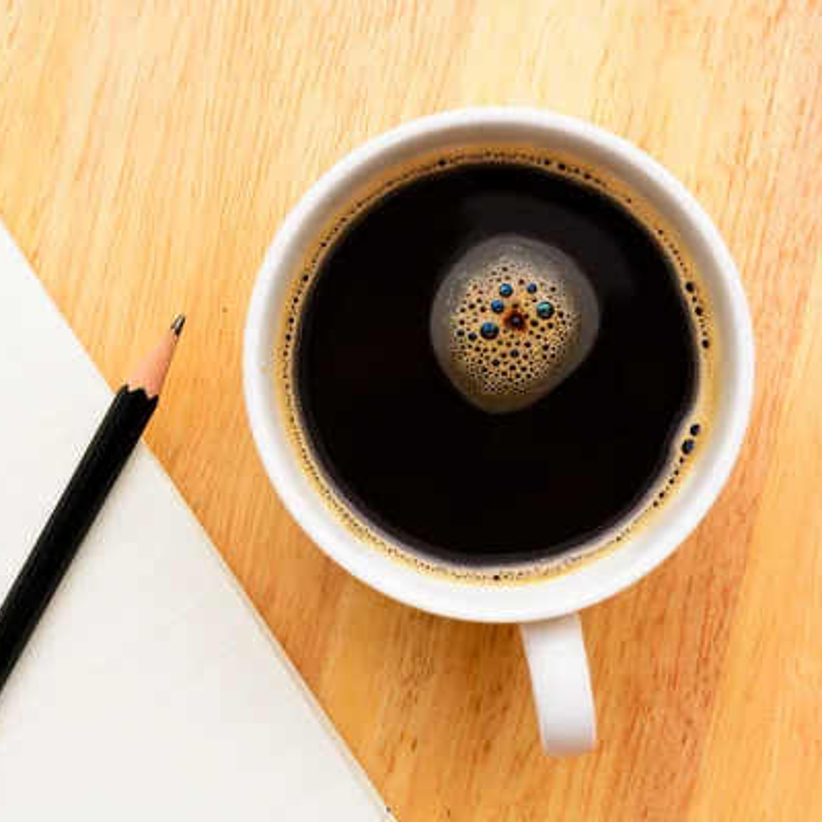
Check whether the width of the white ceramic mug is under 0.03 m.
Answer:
No.
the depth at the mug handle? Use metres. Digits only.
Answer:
0.296
